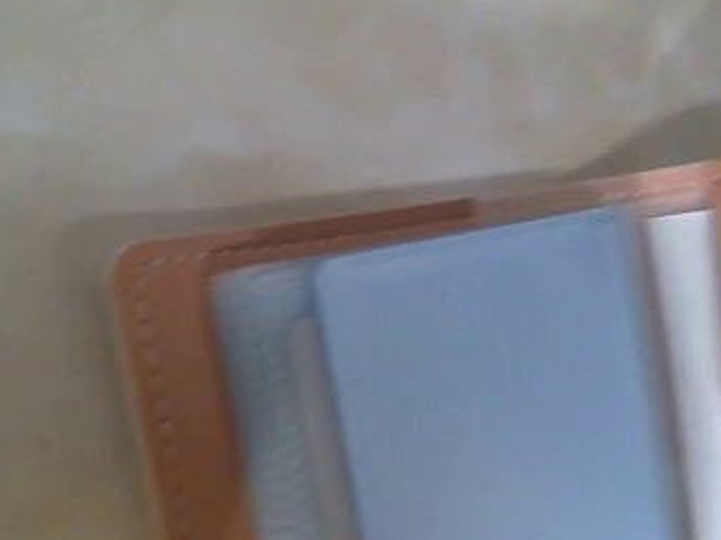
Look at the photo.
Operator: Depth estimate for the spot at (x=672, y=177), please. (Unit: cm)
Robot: roughly 14.4 cm
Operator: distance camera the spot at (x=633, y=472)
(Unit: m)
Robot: roughly 0.129 m
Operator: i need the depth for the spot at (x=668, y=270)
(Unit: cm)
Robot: roughly 13.9 cm
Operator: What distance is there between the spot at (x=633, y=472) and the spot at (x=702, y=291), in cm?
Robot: roughly 3.3 cm
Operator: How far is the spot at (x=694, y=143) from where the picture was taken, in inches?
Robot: roughly 6.4 in
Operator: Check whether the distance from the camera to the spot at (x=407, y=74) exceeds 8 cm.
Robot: yes
